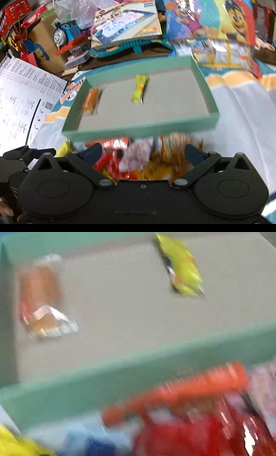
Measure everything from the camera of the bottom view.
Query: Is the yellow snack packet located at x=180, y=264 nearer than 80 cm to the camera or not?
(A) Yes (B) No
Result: A
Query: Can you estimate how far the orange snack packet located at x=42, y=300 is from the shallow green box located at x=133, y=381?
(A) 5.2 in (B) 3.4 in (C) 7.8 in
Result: A
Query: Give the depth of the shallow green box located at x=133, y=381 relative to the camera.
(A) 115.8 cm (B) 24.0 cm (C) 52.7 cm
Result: B
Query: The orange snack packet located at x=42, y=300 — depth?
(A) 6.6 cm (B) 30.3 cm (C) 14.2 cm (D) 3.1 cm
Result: B
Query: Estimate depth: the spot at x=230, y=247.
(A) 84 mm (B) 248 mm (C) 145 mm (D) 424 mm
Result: D
